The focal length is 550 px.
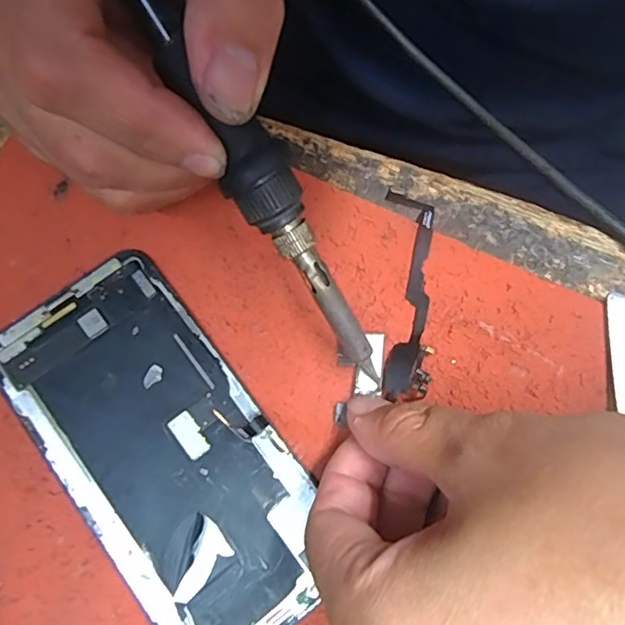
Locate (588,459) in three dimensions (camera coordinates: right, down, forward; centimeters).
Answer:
(5.4, 2.9, 10.5)

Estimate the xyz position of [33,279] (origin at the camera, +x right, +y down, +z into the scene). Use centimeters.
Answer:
(-10.3, -1.2, 20.4)

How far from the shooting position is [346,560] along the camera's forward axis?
0.420 feet

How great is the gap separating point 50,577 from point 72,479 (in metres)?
0.032

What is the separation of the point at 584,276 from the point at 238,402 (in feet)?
0.463

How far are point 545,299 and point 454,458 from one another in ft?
0.320

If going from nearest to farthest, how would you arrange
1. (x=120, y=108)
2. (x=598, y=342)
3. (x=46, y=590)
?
(x=120, y=108)
(x=46, y=590)
(x=598, y=342)

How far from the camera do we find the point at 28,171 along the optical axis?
215 millimetres

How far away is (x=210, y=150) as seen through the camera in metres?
0.151

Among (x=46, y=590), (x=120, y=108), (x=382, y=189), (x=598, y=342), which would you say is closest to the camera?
(x=120, y=108)

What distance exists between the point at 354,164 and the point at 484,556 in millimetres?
163

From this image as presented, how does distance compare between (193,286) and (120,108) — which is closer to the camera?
(120,108)

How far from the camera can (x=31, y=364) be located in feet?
0.637

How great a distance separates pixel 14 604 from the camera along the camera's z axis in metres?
0.174

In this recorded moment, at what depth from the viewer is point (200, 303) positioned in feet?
0.669

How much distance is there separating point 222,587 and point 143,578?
26 mm

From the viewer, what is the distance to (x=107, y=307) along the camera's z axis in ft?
0.656

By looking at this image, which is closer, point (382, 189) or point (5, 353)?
point (5, 353)

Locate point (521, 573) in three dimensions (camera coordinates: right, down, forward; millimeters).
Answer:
(39, 48, 98)

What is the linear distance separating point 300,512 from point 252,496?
0.056ft

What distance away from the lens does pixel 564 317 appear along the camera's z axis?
0.203m

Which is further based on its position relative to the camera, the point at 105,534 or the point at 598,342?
the point at 598,342

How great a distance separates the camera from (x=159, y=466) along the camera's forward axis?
185 mm
